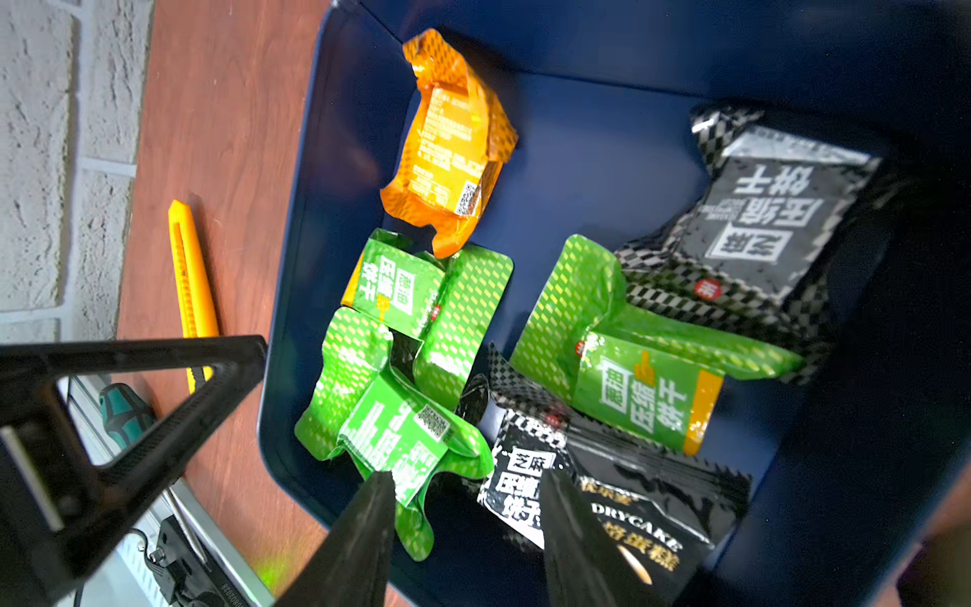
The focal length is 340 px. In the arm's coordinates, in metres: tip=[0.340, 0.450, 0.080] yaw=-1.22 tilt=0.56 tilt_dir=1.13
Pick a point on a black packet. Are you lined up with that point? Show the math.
Black packet: at (669, 502)
Going straight down, the gripper lands at: (516, 434)
Gap right in the image ≈ 0.051 m
Gap up in the image ≈ -0.008 m
Image right, in the arm's axes = (cos(yaw), sin(yaw)) = (cos(-1.22), sin(-1.22)) = (0.344, -0.939)
Image up, in the arm's axes = (-sin(yaw), cos(yaw)) = (0.939, 0.344)
Move = gap right × image right + gap up × image up = 0.051 × (0.344, -0.939) + (-0.008) × (0.939, 0.344) = (0.010, -0.051) m
Target = tip + move = (0.340, 0.450) + (0.010, -0.051) = (0.350, 0.399) m
Length of the move = √(0.010² + (-0.051)²) = 0.052 m
Lined up (within 0.02 m)? 0.052 ≥ 0.02, so no
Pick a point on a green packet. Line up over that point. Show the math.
Green packet: at (638, 367)
Going straight down, the gripper lands at: (516, 434)
Gap right in the image ≈ 0.041 m
Gap up in the image ≈ 0.029 m
Image right, in the arm's axes = (cos(yaw), sin(yaw)) = (cos(-1.22), sin(-1.22)) = (0.344, -0.939)
Image up, in the arm's axes = (-sin(yaw), cos(yaw)) = (0.939, 0.344)
Move = gap right × image right + gap up × image up = 0.041 × (0.344, -0.939) + 0.029 × (0.939, 0.344) = (0.041, -0.029) m
Target = tip + move = (0.340, 0.450) + (0.041, -0.029) = (0.381, 0.421) m
Length of the move = √(0.041² + (-0.029)²) = 0.050 m
Lined up already (within 0.02 m)? 0.050 ≥ 0.02, so no
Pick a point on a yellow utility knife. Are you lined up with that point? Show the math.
Yellow utility knife: at (197, 310)
Going straight down, the gripper lands at: (516, 434)
Gap right in the image ≈ -0.265 m
Gap up in the image ≈ 0.029 m
Image right, in the arm's axes = (cos(yaw), sin(yaw)) = (cos(-1.22), sin(-1.22)) = (0.344, -0.939)
Image up, in the arm's axes = (-sin(yaw), cos(yaw)) = (0.939, 0.344)
Move = gap right × image right + gap up × image up = -0.265 × (0.344, -0.939) + 0.029 × (0.939, 0.344) = (-0.064, 0.259) m
Target = tip + move = (0.340, 0.450) + (-0.064, 0.259) = (0.276, 0.709) m
Length of the move = √((-0.064)² + 0.259²) = 0.267 m
Lined up (within 0.02 m)? 0.267 ≥ 0.02, so no
